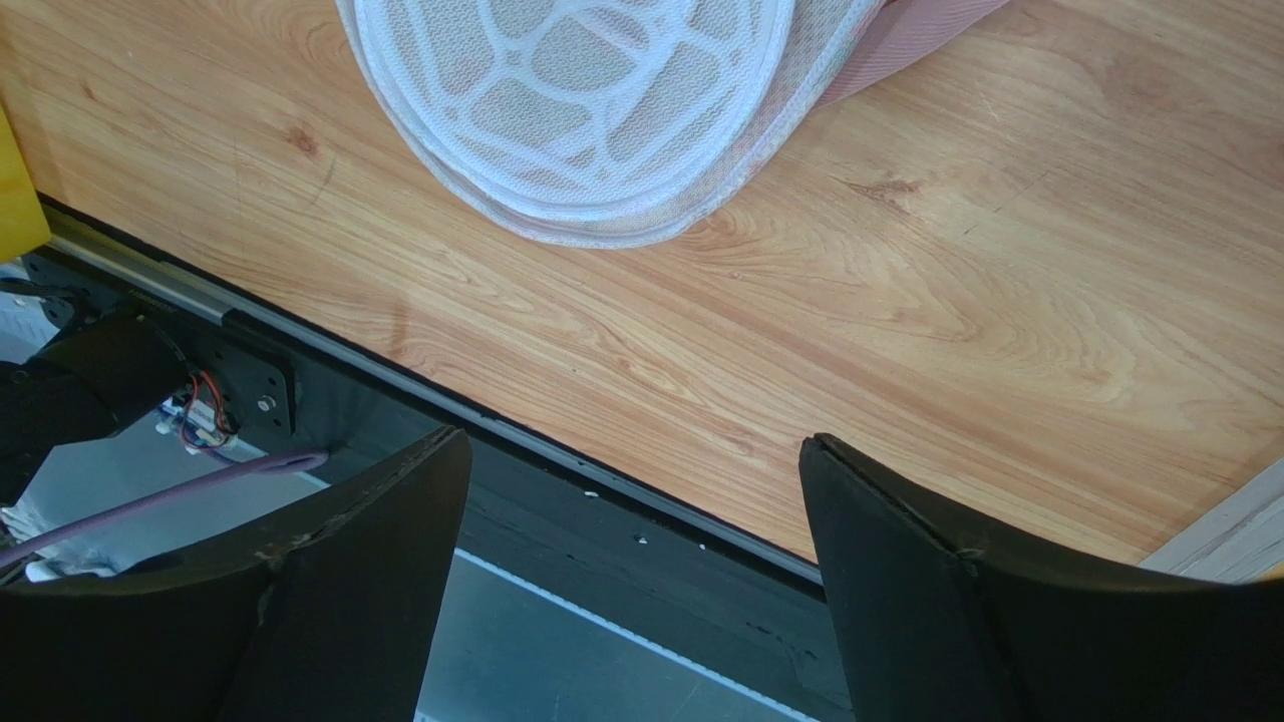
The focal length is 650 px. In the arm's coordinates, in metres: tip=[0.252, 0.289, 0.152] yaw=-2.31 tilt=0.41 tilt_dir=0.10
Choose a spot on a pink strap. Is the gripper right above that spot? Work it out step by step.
Pink strap: pixel (903, 38)
Where the gripper would land: (742, 212)
Gap right in the image: about 0.048 m
Gap up in the image: about 0.065 m
Image right, in the arm's axes = (cos(yaw), sin(yaw)) = (cos(-2.31), sin(-2.31)) = (-0.674, -0.739)
Image up, in the arm's axes = (-sin(yaw), cos(yaw)) = (0.739, -0.674)
Move = gap right * image right + gap up * image up = 0.048 * (-0.674, -0.739) + 0.065 * (0.739, -0.674) = (0.016, -0.079) m
Target = tip + move = (0.252, 0.289) + (0.016, -0.079) = (0.268, 0.210) m
Length of the move = sqrt(0.016^2 + (-0.079)^2) = 0.081 m
Lined up (within 0.02 m)? 0.081 >= 0.02, so no
